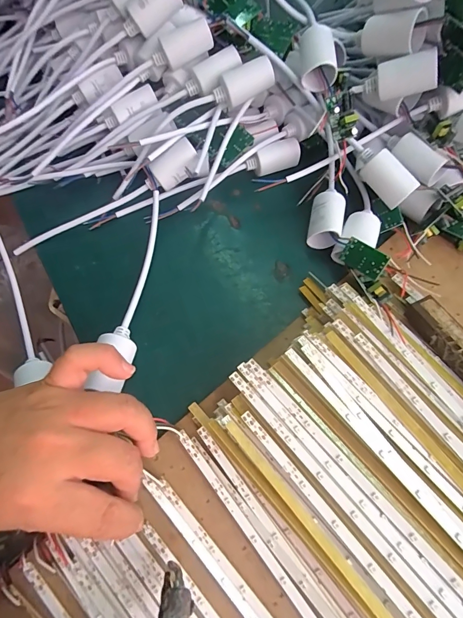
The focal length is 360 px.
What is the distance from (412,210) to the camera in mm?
317

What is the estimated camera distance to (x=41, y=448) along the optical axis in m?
0.176

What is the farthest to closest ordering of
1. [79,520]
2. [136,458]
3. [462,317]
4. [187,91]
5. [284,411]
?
[187,91]
[462,317]
[284,411]
[136,458]
[79,520]

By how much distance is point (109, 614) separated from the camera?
19.7 cm

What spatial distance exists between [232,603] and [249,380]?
0.399 ft

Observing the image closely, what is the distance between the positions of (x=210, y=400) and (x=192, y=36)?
29.8 centimetres

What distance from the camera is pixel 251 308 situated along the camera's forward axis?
0.296 metres

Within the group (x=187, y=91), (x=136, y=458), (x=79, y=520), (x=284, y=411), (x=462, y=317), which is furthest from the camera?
(x=187, y=91)

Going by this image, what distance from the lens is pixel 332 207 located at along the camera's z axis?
0.996 ft

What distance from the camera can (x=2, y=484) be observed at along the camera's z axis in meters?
0.166

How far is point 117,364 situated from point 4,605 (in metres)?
0.148

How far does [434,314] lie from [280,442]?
5.74 inches

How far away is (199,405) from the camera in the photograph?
25.4 centimetres

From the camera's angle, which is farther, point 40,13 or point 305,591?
point 40,13

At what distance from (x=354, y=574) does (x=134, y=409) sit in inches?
5.81

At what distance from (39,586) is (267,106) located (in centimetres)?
41.6

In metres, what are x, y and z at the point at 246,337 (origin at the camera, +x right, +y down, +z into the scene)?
(0.012, 0.022, 0.284)

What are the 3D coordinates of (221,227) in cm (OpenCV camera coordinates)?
(-0.9, -7.5, 33.3)

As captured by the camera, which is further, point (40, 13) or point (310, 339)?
point (40, 13)

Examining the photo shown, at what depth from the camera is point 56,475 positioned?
0.581ft

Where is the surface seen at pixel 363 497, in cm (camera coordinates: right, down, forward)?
(7.2, 10.3, 19.9)

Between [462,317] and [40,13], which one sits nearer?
[462,317]

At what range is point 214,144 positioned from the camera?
343 mm
